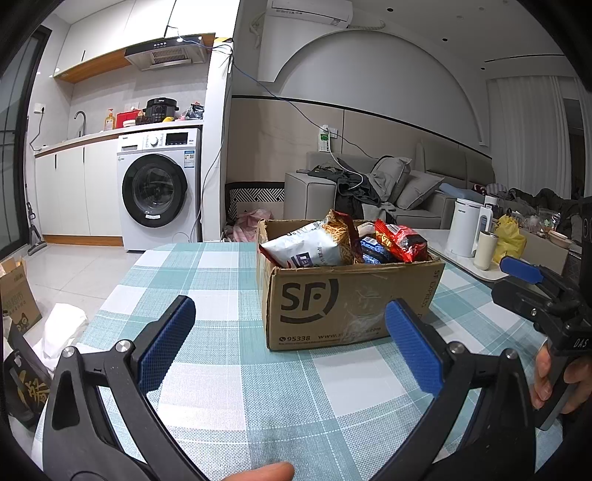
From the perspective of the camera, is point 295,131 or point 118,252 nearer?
point 118,252

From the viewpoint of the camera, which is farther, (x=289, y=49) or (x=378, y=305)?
(x=289, y=49)

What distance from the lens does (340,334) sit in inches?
9.86

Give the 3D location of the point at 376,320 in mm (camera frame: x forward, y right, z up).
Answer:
(249, 106, -109)

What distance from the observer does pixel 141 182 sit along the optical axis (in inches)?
60.07

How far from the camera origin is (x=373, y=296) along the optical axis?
9.23 inches

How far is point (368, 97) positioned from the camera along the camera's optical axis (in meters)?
2.17

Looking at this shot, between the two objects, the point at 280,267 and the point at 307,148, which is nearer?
the point at 280,267

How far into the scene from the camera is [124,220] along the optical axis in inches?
61.41

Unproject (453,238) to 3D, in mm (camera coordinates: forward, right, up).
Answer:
(926, 819, -37)

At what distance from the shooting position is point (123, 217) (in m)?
1.55

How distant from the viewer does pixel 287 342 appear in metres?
0.25

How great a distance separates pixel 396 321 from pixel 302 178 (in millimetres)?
1613

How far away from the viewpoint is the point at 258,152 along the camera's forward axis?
219.3cm

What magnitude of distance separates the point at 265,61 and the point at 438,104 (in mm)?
2381

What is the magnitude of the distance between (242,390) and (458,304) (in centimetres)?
44.0

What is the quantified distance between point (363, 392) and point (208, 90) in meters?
1.81

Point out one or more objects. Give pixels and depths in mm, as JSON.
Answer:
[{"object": "red packet", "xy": [402, 238], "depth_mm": 256}, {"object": "white kettle", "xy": [465, 228], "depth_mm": 852}, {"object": "brown cardboard SF box", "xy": [347, 299], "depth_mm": 230}, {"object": "dark blue pack", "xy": [373, 251], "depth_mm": 287}, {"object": "noodle-print bag", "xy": [341, 229], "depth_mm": 219}, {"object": "cream cup", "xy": [485, 249], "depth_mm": 721}]
